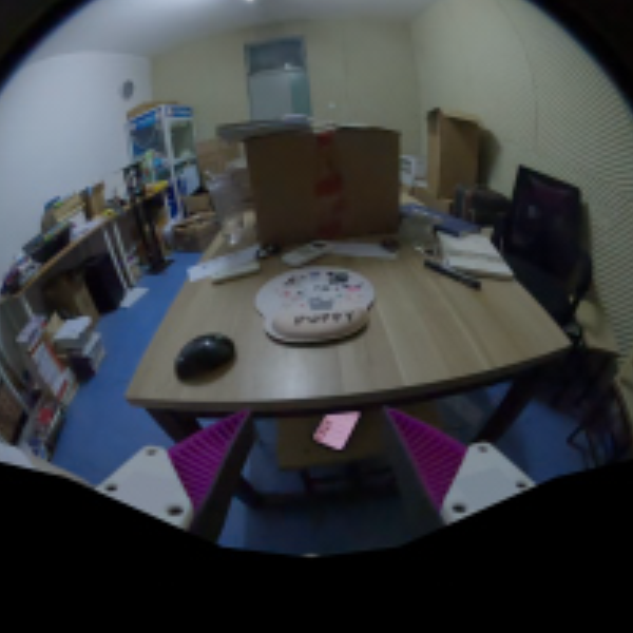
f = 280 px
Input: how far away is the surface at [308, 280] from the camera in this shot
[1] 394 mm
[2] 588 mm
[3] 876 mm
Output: [2]
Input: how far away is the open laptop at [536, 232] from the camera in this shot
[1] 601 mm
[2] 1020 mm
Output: [2]
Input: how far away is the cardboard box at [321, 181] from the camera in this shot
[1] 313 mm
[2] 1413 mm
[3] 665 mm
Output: [3]
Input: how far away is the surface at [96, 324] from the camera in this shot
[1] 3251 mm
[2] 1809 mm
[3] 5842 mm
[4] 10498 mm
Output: [2]
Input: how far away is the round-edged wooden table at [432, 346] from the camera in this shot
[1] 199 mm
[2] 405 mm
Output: [2]
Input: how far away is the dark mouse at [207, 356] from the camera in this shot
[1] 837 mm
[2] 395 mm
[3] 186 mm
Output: [2]
